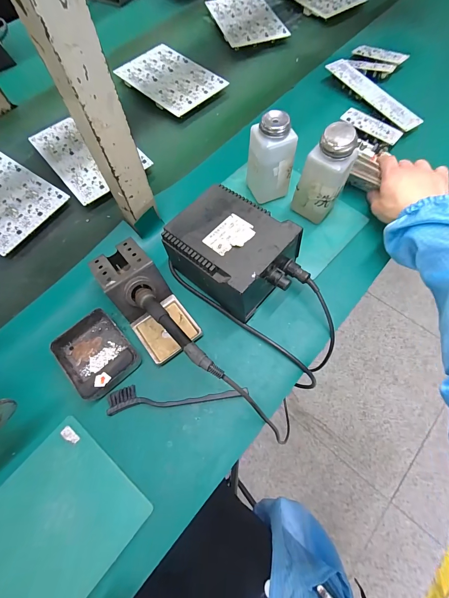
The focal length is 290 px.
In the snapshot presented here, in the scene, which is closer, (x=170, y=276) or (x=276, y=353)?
(x=276, y=353)

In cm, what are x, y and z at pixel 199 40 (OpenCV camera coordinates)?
(-5.5, -57.4, 63.4)

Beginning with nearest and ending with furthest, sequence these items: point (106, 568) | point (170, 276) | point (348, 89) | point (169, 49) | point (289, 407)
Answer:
point (106, 568) → point (170, 276) → point (348, 89) → point (169, 49) → point (289, 407)

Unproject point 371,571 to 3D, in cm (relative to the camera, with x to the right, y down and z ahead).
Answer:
(41.9, 77.9, 81.4)

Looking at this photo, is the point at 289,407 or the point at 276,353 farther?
the point at 289,407

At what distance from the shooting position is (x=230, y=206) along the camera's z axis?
1.183 ft

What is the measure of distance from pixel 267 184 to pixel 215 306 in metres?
0.20

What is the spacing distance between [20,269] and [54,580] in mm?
387

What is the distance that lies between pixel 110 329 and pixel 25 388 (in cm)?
12.1

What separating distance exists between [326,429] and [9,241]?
1.02m

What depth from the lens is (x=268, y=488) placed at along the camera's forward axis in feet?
3.02

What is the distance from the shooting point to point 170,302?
0.39 metres

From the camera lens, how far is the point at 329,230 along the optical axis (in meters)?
0.43

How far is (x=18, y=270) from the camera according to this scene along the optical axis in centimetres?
43.6

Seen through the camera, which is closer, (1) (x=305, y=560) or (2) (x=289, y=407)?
(1) (x=305, y=560)

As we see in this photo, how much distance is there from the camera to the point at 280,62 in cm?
60.3

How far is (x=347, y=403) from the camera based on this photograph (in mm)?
1009

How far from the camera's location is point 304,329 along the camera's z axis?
14.97 inches

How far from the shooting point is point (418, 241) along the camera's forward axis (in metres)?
0.32

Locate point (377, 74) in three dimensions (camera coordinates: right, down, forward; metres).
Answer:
(0.299, -0.437, 0.555)

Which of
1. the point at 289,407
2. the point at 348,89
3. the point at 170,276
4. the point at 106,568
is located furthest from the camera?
the point at 289,407

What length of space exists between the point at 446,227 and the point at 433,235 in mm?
17

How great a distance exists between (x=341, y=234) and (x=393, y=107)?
0.29 metres
